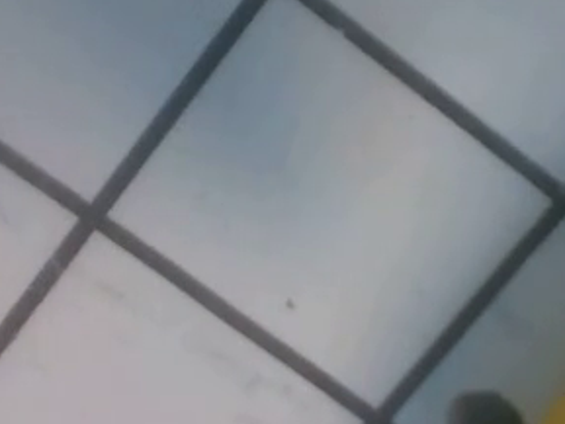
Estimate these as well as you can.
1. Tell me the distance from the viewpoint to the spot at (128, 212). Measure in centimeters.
About 17 cm.
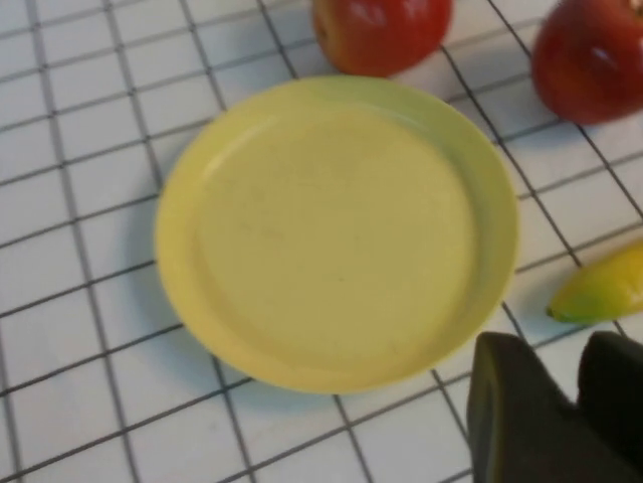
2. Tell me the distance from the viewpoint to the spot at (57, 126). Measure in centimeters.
About 37 cm.
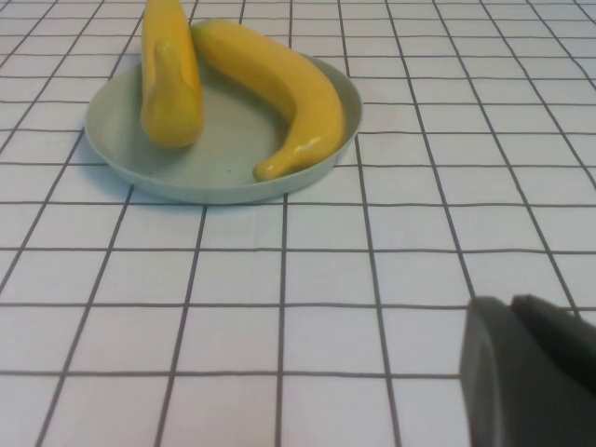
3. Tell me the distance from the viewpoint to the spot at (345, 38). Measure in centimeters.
About 53 cm.
